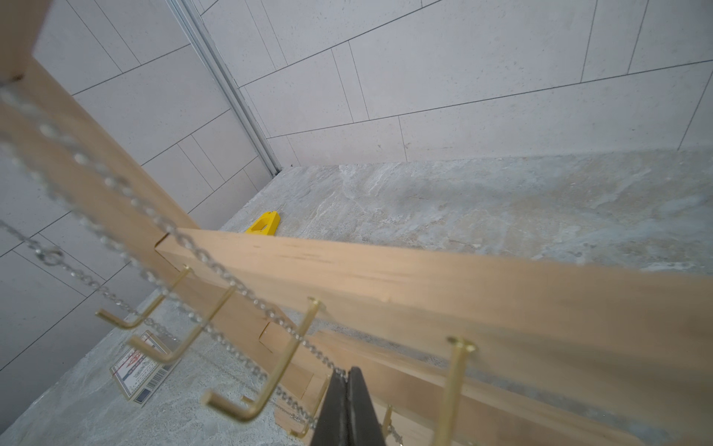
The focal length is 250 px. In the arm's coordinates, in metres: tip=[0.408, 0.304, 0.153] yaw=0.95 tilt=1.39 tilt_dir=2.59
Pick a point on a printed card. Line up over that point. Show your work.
Printed card: at (143, 366)
Spot straight below the gripper: (347, 379)
Gap right in the picture: about -0.330 m
Gap up in the picture: about 0.114 m
Picture right, in the arm's axes = (cos(yaw), sin(yaw)) = (cos(0.95), sin(0.95)) = (0.582, 0.813)
Picture up, in the arm's axes = (-sin(yaw), cos(yaw)) = (-0.813, 0.582)
Move = gap right * picture right + gap up * picture up = -0.330 * (0.582, 0.813) + 0.114 * (-0.813, 0.582) = (-0.285, -0.202) m
New position = tip + move = (0.408, 0.304) + (-0.285, -0.202) = (0.123, 0.102) m
Distance to move = sqrt((-0.285)^2 + (-0.202)^2) = 0.349 m
Lined up before the move (within 0.02 m)? 0.349 >= 0.02, so no
